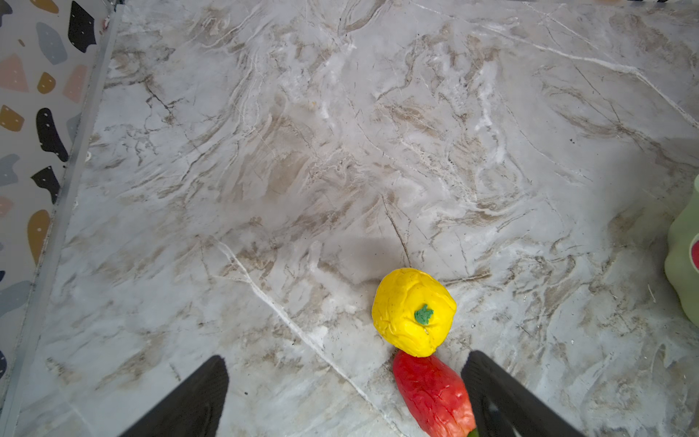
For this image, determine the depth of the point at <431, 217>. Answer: The camera is 27.3 centimeters from the point at <431, 217>.
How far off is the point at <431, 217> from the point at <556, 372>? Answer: roughly 18.5 centimeters
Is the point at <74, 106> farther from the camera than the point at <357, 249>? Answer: yep
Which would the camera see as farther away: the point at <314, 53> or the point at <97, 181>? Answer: The point at <314, 53>, I'd say.
